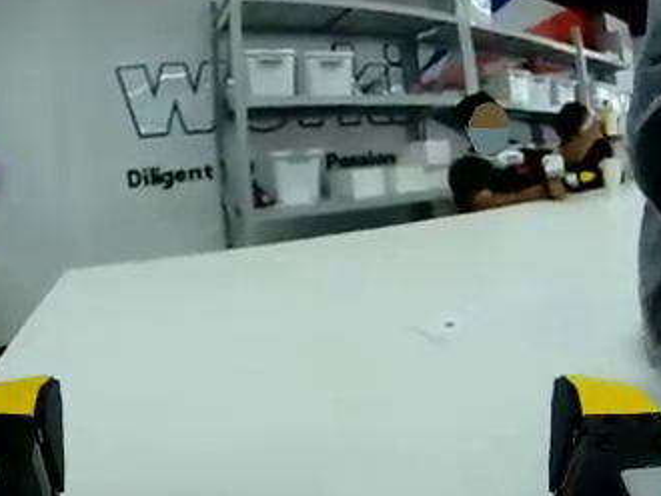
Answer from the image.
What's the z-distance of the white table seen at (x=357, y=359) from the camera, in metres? 0.389 metres
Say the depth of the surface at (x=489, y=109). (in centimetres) 186.8 centimetres
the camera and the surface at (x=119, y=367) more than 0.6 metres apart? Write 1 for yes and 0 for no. 0
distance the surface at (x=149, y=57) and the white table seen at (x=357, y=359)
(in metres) 2.525 metres
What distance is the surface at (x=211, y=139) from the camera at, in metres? 2.511 metres
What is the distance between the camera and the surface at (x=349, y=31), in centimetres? 265.4 centimetres
